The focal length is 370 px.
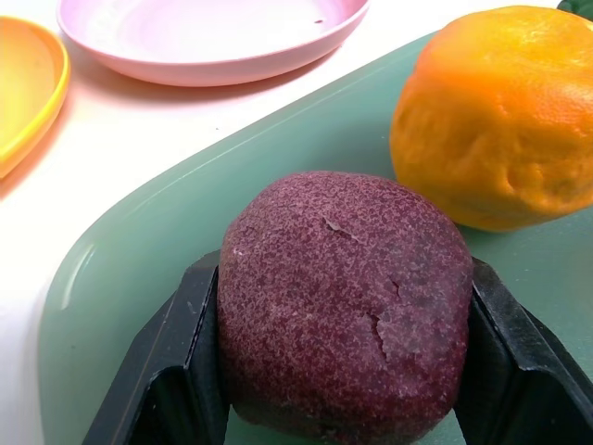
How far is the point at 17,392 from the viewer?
0.109 m

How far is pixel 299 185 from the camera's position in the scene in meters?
0.079

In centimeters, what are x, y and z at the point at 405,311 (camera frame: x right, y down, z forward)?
(1.8, 1.5, 6.1)

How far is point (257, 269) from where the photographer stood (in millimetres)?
68

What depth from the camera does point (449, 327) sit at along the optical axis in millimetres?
63

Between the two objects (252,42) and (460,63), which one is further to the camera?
(252,42)

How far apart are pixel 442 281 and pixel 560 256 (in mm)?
86

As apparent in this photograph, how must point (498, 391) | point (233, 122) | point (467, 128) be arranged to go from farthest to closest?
point (233, 122)
point (467, 128)
point (498, 391)

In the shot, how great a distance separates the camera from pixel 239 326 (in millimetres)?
66

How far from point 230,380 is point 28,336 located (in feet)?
0.304

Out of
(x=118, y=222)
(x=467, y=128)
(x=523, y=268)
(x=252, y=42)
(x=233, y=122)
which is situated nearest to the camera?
(x=467, y=128)

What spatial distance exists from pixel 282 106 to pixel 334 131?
37mm

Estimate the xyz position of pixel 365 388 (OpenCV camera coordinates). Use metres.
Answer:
(0.011, 0.026, 0.057)

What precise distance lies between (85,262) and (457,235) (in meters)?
0.126

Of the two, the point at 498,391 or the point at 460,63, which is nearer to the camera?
the point at 498,391

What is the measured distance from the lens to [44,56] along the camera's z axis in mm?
210

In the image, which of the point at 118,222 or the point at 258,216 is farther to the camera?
the point at 118,222

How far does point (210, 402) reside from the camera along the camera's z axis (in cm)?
6.7

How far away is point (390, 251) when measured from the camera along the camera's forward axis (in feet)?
0.217

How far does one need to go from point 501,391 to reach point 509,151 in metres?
0.058

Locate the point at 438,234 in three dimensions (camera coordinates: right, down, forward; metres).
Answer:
(0.029, 0.002, 0.073)

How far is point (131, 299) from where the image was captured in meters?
0.123

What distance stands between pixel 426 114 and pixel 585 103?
36mm
